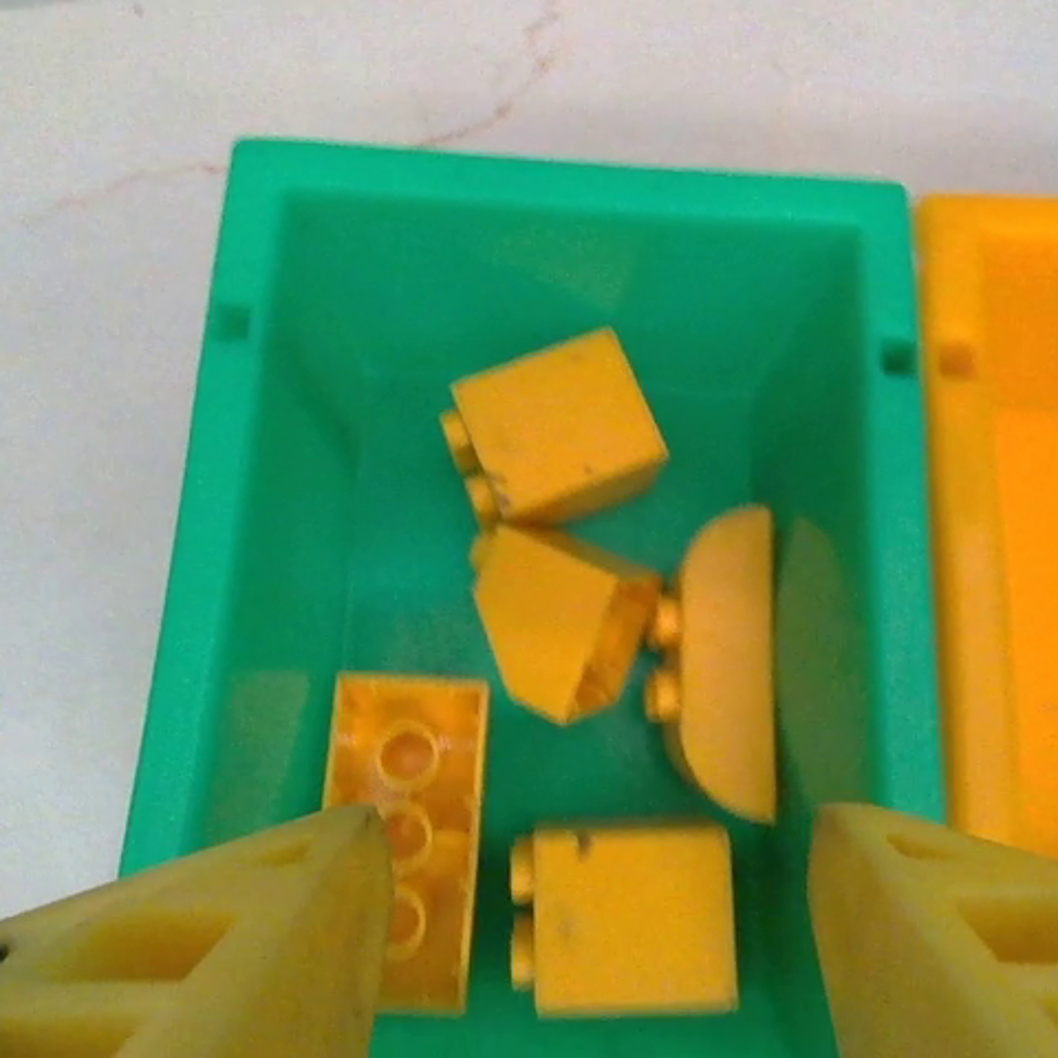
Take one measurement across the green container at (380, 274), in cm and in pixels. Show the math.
Actual size: about 11.7 cm
Endpoints: (170, 587), (931, 640)
Size in pixels = sqrt((931 - 170)^2 + (640 - 587)^2) = 763 px
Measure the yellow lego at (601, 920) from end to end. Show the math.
Actual size: about 4.2 cm
Endpoints: (517, 922), (733, 917)
Size in pixels = sqrt((733 - 517)^2 + (922 - 917)^2) = 216 px
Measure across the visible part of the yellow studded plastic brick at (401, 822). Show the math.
Actual size: about 6.4 cm
Endpoints: (390, 1010), (410, 678)
Size in pixels = sqrt((410 - 390)^2 + (1010 - 678)^2) = 333 px
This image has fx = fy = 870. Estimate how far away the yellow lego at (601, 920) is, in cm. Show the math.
Distance from the camera = focal length * actual size / size in pixels = 870 * 4.2 / 216 = 16.9 cm
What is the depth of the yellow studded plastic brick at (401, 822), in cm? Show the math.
Distance from the camera = focal length * actual size / size in pixels = 870 * 6.4 / 333 = 16.7 cm
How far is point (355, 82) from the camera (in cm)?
24.0
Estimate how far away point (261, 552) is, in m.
0.144
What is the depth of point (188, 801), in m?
0.124
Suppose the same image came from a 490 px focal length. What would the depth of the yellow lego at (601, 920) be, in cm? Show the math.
Distance from the camera = focal length * actual size / size in pixels = 490 * 4.2 / 216 = 9.5 cm
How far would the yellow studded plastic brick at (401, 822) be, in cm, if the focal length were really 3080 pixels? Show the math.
Distance from the camera = focal length * actual size / size in pixels = 3080 * 6.4 / 333 = 59.2 cm
